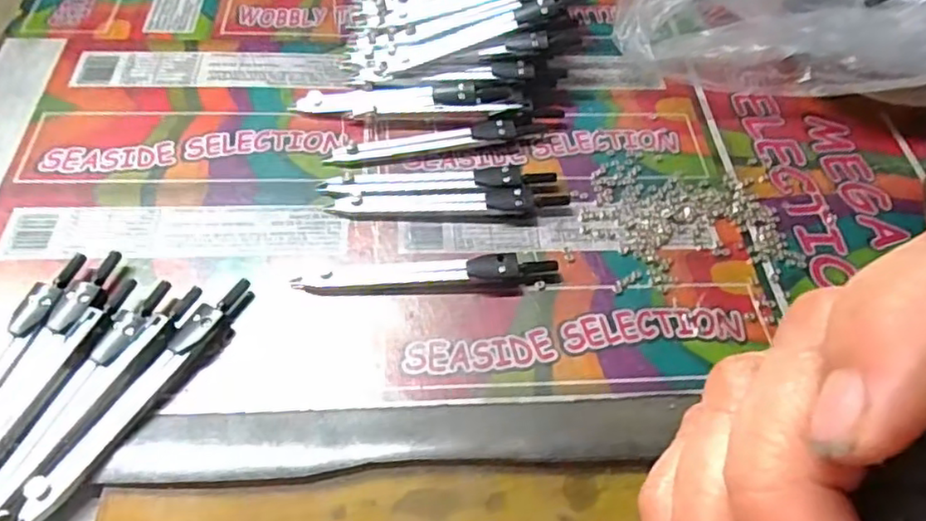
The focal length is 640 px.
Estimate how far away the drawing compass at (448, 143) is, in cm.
33.0
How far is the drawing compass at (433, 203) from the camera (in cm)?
30.6
